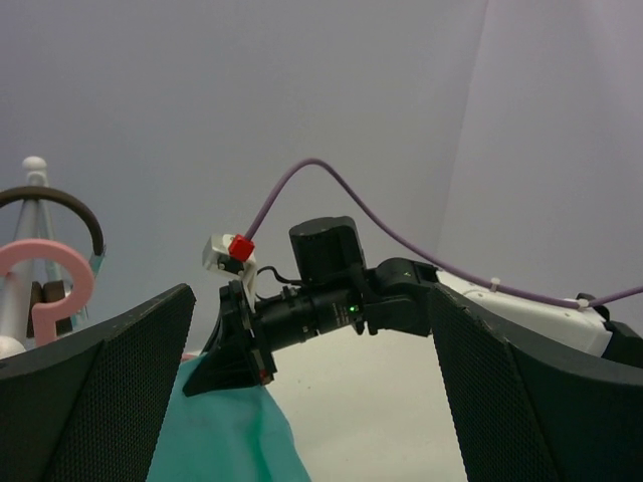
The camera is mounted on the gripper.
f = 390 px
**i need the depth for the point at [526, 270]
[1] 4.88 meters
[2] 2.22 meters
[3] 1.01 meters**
3

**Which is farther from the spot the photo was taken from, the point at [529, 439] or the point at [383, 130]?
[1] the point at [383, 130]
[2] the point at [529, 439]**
1

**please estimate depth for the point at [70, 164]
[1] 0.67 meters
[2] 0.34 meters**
1

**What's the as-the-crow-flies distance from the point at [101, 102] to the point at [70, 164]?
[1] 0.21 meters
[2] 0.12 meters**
2

